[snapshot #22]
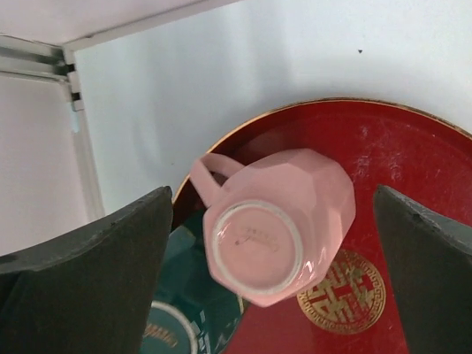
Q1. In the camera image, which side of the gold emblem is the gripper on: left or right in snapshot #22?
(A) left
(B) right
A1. A

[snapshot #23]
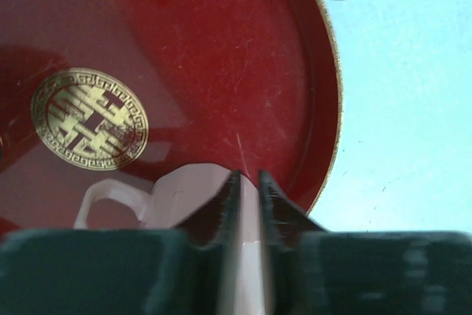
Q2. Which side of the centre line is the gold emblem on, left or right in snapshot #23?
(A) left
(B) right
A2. A

